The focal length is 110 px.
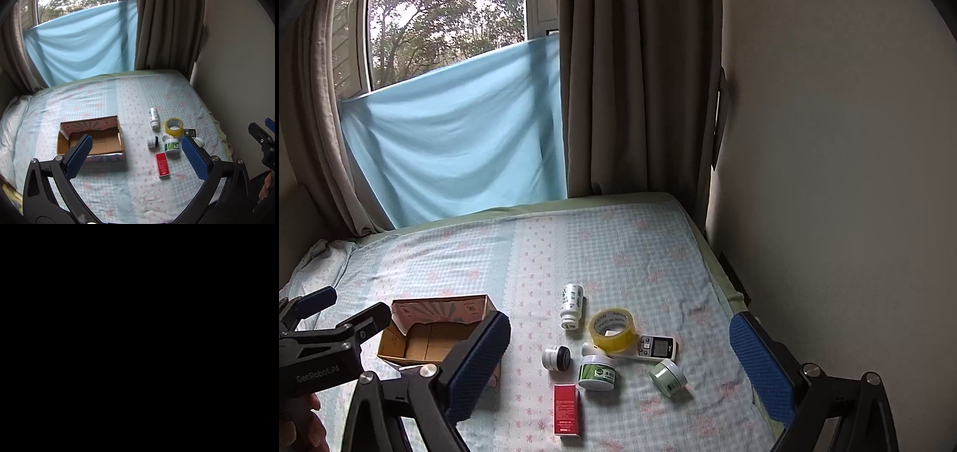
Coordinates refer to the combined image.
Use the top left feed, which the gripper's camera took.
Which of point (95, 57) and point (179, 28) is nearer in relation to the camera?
point (179, 28)

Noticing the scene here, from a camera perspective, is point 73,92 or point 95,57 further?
point 95,57

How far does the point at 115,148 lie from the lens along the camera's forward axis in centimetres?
47.1

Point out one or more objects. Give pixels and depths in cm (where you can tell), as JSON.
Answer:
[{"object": "yellow tape roll", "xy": [174, 126], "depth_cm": 55.0}, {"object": "white pill bottle", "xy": [153, 116], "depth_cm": 54.0}, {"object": "green-labelled jar", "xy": [172, 146], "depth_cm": 42.3}, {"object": "small dark-lidded jar", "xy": [153, 141], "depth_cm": 45.3}, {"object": "pillow", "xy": [10, 124]}, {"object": "remote", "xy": [190, 133]}]

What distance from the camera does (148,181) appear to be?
373 mm

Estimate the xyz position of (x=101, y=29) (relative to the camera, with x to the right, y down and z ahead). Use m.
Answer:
(-0.320, -0.674, 0.726)

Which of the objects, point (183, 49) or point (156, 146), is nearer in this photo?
point (156, 146)

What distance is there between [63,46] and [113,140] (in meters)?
0.984

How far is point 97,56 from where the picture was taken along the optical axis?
91.5 centimetres

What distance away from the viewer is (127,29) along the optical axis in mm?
782

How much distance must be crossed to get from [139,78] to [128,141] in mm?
485

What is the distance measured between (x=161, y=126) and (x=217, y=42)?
29.85 inches

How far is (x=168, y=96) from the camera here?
0.684 m

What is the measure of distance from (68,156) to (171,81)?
827 millimetres

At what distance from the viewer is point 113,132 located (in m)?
0.523

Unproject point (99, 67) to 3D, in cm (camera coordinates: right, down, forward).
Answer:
(-39.7, -39.3, 100.9)

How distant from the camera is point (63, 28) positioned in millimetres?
594

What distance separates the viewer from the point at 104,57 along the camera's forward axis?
93.8cm
